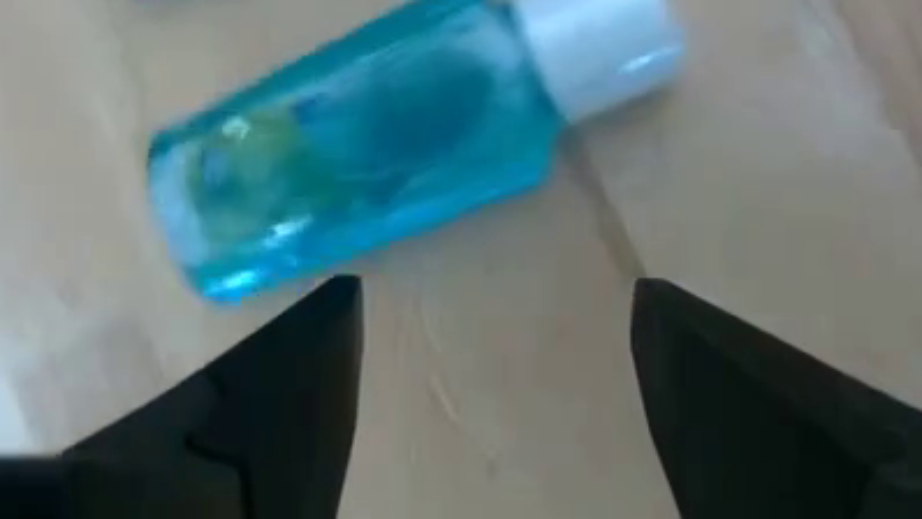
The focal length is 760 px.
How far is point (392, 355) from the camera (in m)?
0.137
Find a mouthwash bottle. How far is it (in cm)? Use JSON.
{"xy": [397, 130], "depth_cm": 11.6}
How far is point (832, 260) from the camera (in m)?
0.114
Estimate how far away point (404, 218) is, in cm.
11.9
